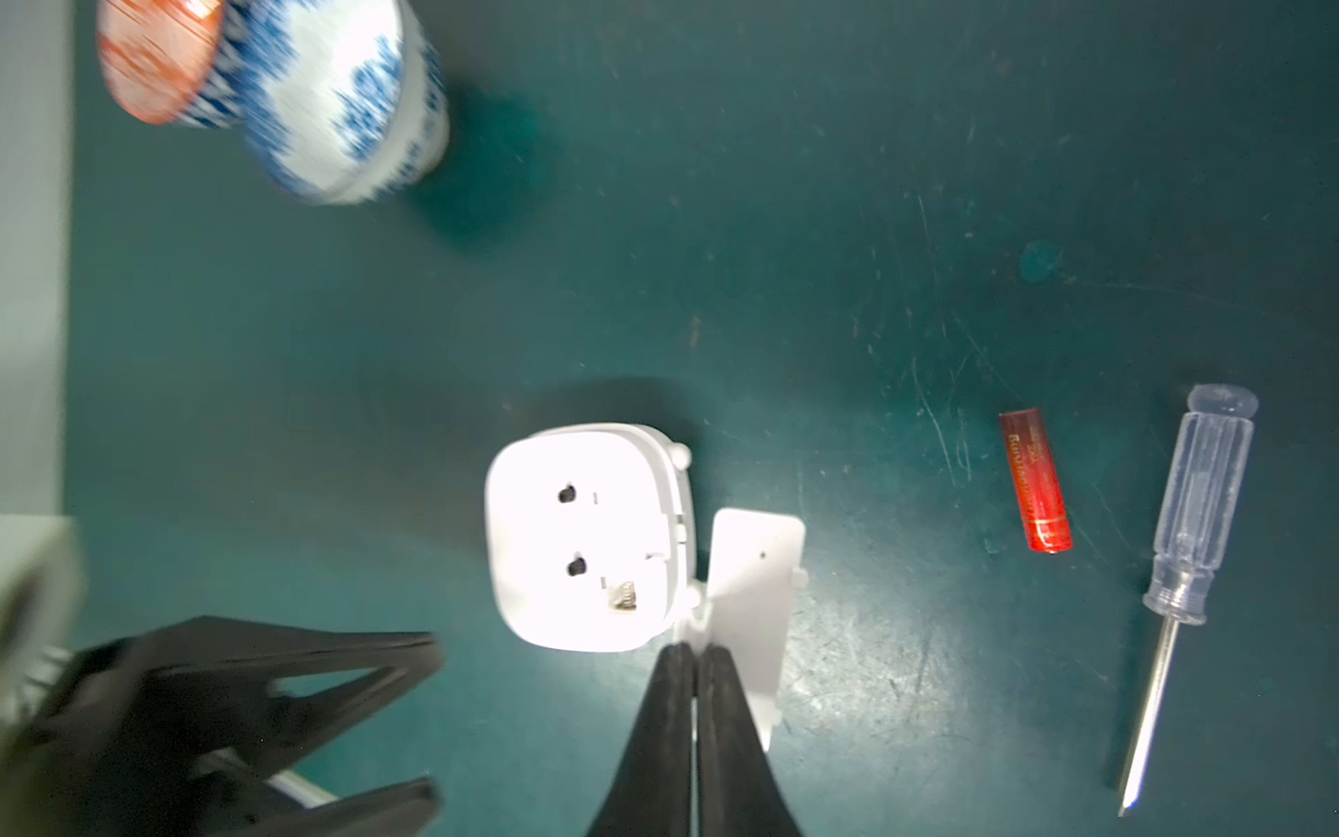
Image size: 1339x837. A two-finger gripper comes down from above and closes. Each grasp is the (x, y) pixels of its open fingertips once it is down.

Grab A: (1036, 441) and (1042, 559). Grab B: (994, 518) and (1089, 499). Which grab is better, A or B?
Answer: B

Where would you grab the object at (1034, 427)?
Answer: [[987, 504], [1091, 471]]

